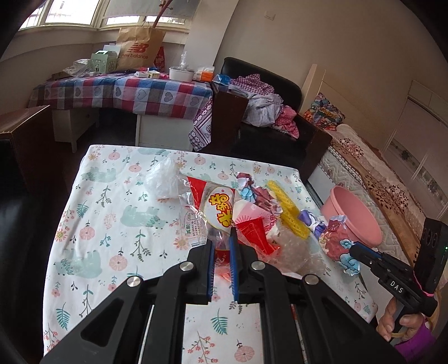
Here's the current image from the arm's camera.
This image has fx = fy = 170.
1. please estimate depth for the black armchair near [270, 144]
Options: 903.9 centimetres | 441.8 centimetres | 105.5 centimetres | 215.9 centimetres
105.5 centimetres
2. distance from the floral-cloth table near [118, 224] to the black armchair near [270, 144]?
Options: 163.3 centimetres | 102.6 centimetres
102.6 centimetres
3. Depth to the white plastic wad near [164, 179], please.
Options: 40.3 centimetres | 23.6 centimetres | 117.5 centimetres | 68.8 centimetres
23.6 centimetres
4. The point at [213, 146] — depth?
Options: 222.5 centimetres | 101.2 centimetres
101.2 centimetres
